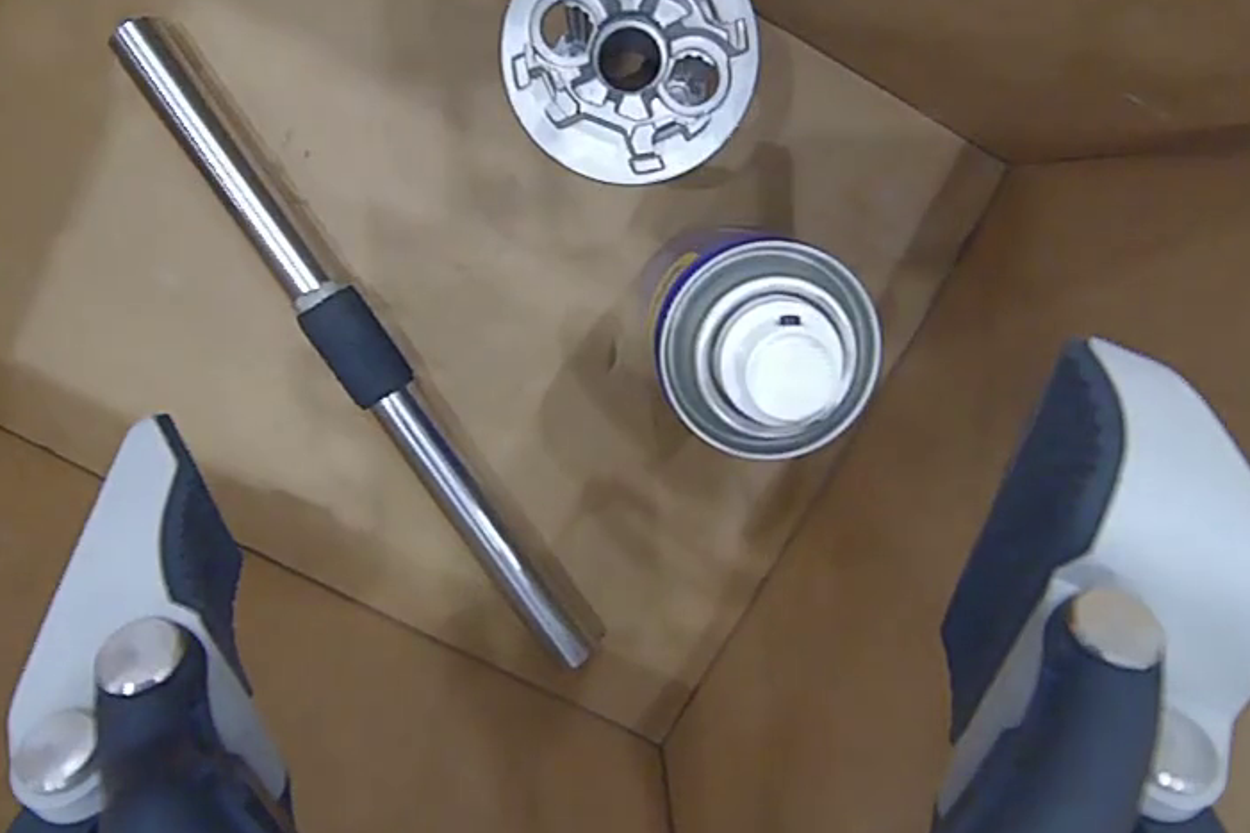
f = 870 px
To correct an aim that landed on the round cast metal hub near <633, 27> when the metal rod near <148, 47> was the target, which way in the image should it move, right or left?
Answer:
left
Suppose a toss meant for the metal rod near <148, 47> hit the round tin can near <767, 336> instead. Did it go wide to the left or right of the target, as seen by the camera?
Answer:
right
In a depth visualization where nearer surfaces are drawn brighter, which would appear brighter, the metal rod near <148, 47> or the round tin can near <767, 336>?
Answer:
the round tin can
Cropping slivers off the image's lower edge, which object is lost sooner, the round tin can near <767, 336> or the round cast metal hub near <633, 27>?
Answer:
the round tin can
